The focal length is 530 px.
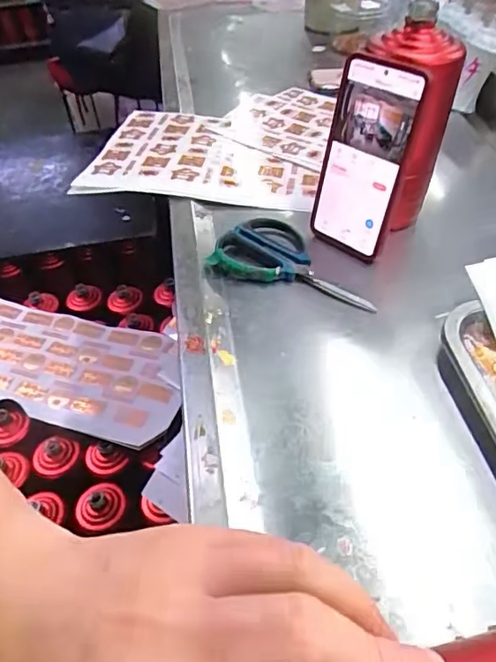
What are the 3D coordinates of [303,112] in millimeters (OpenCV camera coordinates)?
(80, -315, 765)

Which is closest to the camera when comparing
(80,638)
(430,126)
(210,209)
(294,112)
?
(80,638)

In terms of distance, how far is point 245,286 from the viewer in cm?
49.2

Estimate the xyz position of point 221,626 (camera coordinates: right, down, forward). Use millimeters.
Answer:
(-8, 89, 161)

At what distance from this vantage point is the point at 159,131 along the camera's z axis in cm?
70.0

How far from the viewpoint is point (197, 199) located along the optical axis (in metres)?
0.592

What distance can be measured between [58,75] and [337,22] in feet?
3.565

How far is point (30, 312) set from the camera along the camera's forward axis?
107.2 cm

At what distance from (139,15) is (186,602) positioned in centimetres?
143.4

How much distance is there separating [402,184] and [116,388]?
618 mm

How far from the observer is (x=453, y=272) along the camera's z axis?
1.743ft

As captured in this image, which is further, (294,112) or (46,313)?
(46,313)

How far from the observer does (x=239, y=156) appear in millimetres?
664

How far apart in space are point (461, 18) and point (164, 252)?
75.8cm

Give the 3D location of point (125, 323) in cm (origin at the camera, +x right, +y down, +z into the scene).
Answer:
(-24.3, -1.5, 105.1)

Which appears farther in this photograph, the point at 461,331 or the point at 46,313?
the point at 46,313

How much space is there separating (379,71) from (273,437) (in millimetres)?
314

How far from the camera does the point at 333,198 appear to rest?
0.508 metres

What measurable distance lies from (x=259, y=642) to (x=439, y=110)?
45.4cm

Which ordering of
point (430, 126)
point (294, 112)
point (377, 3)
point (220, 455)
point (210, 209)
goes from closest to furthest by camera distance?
point (220, 455) → point (430, 126) → point (210, 209) → point (294, 112) → point (377, 3)

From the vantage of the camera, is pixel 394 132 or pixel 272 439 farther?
pixel 394 132

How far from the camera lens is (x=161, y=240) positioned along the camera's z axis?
125.8 cm

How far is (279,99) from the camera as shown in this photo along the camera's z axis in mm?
802
